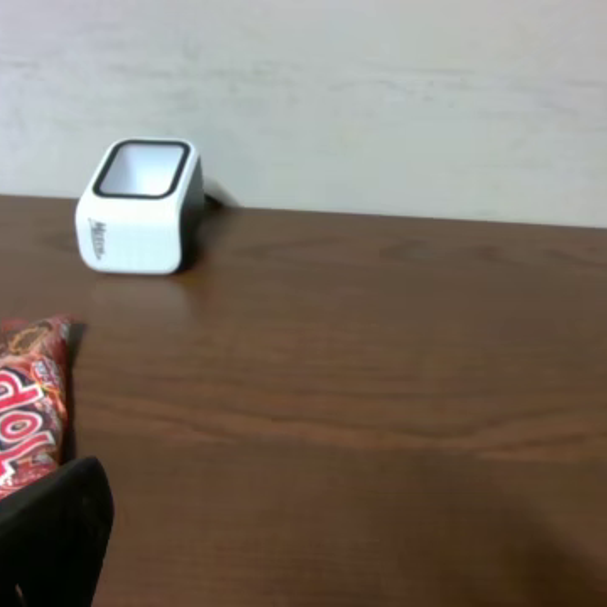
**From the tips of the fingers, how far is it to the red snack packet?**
11.3 in

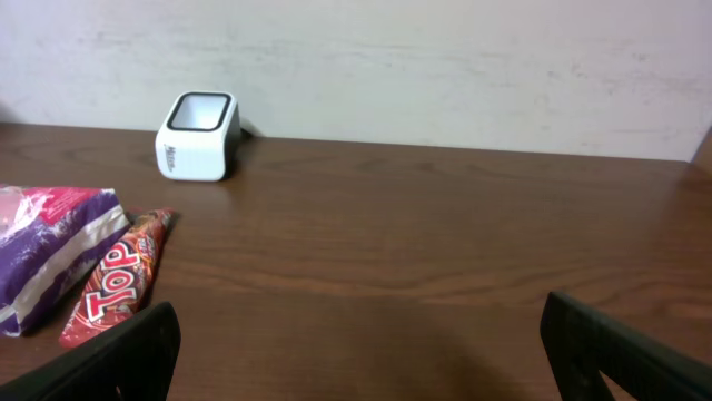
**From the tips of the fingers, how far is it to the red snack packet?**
11.0 in

